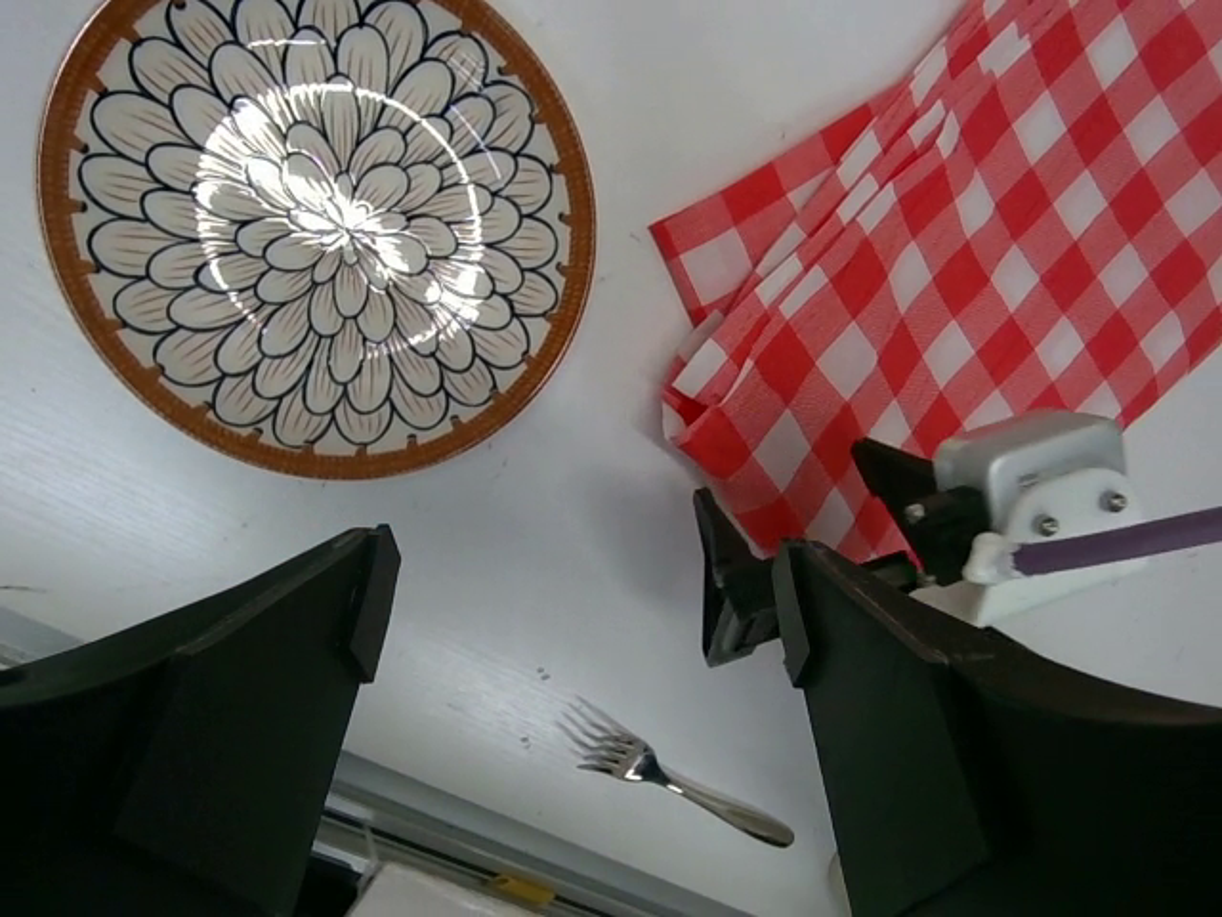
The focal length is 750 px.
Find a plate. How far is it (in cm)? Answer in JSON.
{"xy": [319, 205], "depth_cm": 31.2}
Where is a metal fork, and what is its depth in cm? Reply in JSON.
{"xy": [613, 749], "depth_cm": 43.8}
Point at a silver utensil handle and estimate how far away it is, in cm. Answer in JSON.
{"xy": [736, 812], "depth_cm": 47.9}
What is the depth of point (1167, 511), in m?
0.544
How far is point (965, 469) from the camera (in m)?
0.194
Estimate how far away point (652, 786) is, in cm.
45.3
